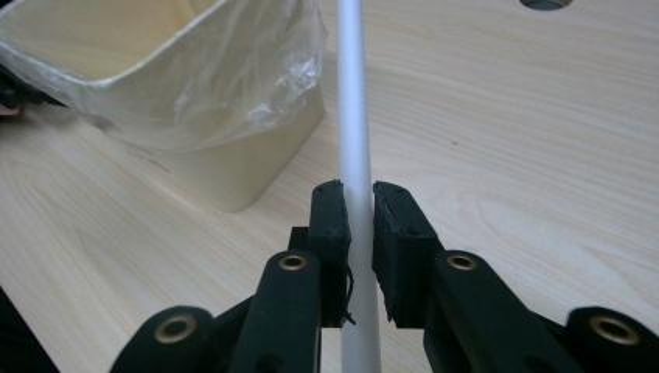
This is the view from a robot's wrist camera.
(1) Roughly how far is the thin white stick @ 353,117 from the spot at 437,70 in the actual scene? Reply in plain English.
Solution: The distance from the thin white stick @ 353,117 to the spot at 437,70 is 24.1 cm.
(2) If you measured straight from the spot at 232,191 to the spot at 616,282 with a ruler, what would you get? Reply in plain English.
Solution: A string stretched from the spot at 232,191 to the spot at 616,282 would measure 25.4 cm.
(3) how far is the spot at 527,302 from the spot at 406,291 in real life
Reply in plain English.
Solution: The spot at 406,291 and the spot at 527,302 sit about 16.8 cm from each other.
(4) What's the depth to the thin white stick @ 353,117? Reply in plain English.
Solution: In this image, the depth of the thin white stick @ 353,117 is roughly 11.4 cm.
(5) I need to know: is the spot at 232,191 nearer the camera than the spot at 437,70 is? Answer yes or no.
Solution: yes
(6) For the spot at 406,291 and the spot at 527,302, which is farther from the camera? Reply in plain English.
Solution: Between the spot at 406,291 and the spot at 527,302, the one lying at greater depth is the spot at 527,302.
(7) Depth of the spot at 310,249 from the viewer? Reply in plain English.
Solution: The camera's distance to the spot at 310,249 comes out to 7.5 cm.
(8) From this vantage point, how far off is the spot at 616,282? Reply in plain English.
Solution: The camera sees the spot at 616,282 at a depth of 19.9 cm.
